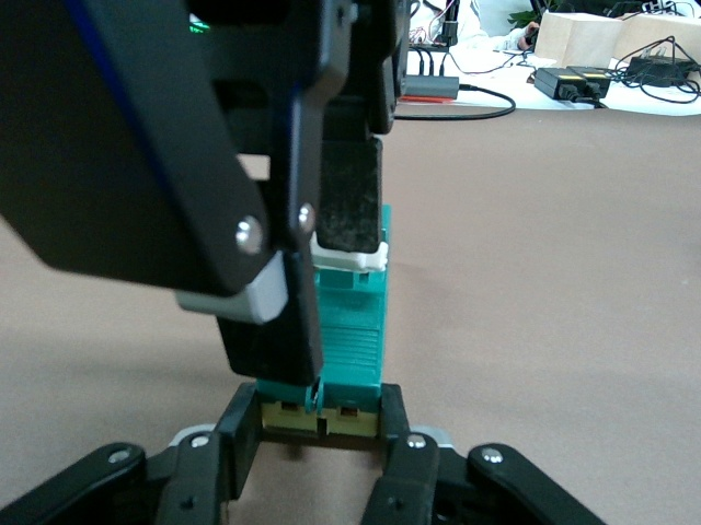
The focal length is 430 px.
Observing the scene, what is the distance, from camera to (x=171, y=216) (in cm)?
6.5

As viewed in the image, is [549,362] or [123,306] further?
[123,306]

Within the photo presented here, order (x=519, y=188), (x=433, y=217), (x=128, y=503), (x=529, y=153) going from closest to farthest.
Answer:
(x=128, y=503) → (x=433, y=217) → (x=519, y=188) → (x=529, y=153)

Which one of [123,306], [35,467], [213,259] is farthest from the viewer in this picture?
[123,306]

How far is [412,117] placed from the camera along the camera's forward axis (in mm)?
517

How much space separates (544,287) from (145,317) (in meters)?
0.21

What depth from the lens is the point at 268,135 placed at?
0.09 meters

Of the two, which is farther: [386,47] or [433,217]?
[433,217]

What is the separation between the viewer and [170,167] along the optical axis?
6.2cm

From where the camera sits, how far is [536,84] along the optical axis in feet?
2.34

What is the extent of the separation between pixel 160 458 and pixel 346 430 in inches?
2.48

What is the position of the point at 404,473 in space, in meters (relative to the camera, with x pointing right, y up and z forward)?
(0.012, -0.048, 0.099)

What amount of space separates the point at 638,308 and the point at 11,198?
257 millimetres

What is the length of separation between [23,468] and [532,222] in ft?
1.00

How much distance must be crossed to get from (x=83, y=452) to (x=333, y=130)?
0.474 ft

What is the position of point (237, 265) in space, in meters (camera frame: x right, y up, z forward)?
(-0.021, 0.000, 0.078)

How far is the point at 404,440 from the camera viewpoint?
0.387 feet

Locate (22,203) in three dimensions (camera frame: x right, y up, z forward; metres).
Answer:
(-0.054, 0.010, 0.068)

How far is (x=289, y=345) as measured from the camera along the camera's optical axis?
103mm

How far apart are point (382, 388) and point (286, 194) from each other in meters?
0.09

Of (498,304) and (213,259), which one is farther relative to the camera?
(498,304)

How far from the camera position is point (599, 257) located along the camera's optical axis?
0.860ft

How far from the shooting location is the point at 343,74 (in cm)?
9.0
